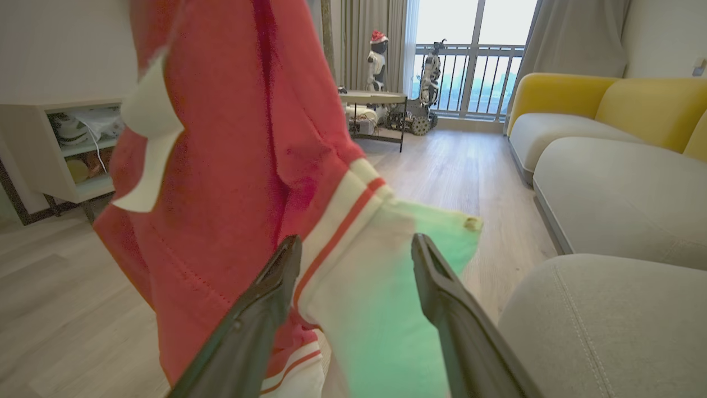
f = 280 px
Input: Compute the depth of the surface at (515, 82) in camera coordinates. Answer in metres. Just the number.
Output: 3.18
Input: What's the front-to-back distance from the surface at (631, 156) to the surface at (399, 125), relative to the camera? Answer in metres. Just the number.
Output: 2.40
Input: I want to know how far the surface at (665, 122) is from the camera. Answer in metres. Just the number.
Output: 1.40
Input: If I'm looking through this camera, how far away is the surface at (510, 20)? Answer in metres. Just the number.
Output: 3.08
Input: Quick check: how far is the surface at (515, 82) from the surface at (631, 156)? Answer in metres. Just the number.
Output: 2.62
Input: How far does the surface at (514, 315) lie from the point of view of this shot? Answer in metres. Just the number.
Output: 0.47
